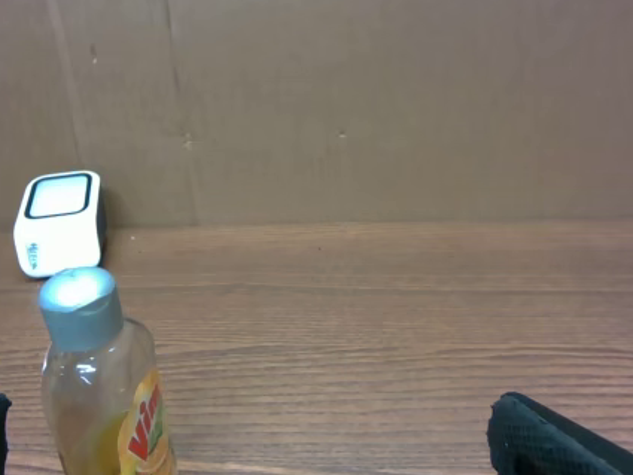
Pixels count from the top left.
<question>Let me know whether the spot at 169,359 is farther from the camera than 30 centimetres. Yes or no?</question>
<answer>Yes</answer>
